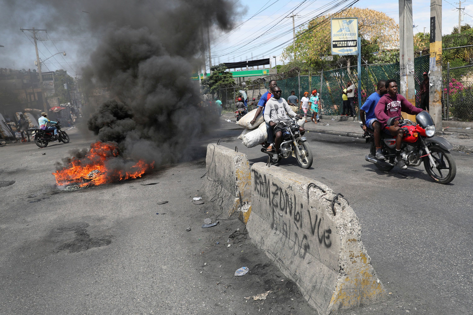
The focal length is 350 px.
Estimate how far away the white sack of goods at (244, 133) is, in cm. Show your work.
Edges: (238, 138), (248, 129)
Physical size ≈ 35.1 cm
Size in the image = √((248 − 238)² + (138 − 129)²) = 13 px
Depth = focal length × physical size / size in the image = 350 × 35.1 / 13 = 945.0 cm
